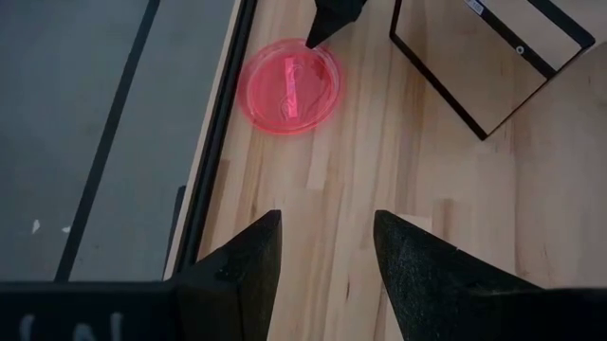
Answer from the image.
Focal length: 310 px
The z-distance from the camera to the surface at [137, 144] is 149 centimetres.
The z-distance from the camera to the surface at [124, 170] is 146 centimetres.
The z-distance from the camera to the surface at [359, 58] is 46 centimetres.
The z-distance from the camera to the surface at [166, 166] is 143 centimetres.
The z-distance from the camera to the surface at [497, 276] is 6 centimetres.
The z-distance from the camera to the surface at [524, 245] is 35 centimetres.
